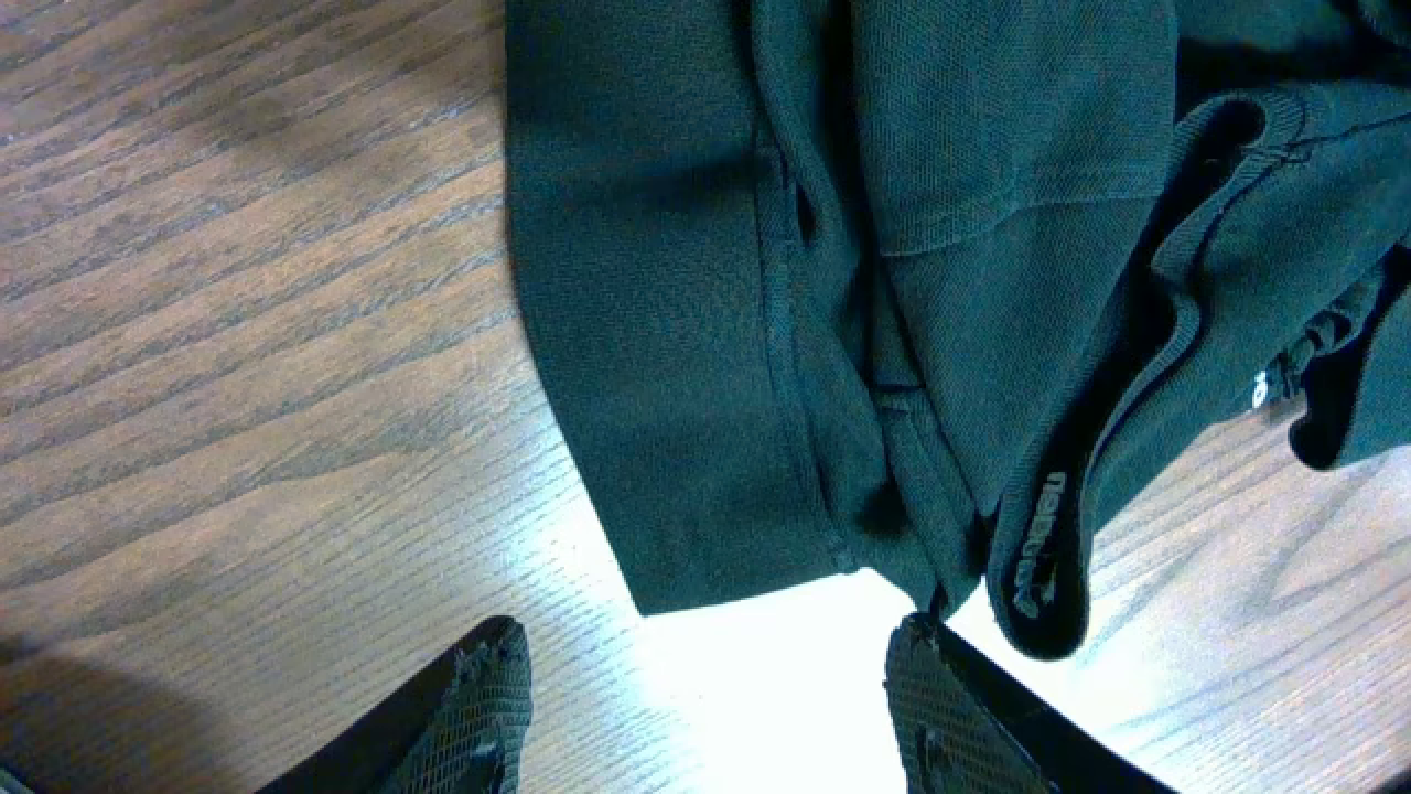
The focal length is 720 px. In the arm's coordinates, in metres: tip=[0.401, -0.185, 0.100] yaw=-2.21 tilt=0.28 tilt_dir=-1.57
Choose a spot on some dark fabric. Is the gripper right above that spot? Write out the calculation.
Dark fabric: at (938, 243)
Spot straight below the gripper: (619, 416)
Error right in the image ≈ 0.068 m
Error up in the image ≈ 0.048 m
Image right, in the arm's axes = (cos(yaw), sin(yaw)) = (cos(-2.21), sin(-2.21)) = (-0.597, -0.803)
Image up, in the arm's axes = (-sin(yaw), cos(yaw)) = (0.803, -0.597)
Move = error right * image right + error up * image up = 0.068 * (-0.597, -0.803) + 0.048 * (0.803, -0.597) = (-0.002, -0.083) m
New position = tip + move = (0.401, -0.185) + (-0.002, -0.083) = (0.399, -0.268) m
Length of the move = sqrt((-0.002)^2 + (-0.083)^2) = 0.083 m
Lined up (within 0.02 m)? 0.083 >= 0.02, so no
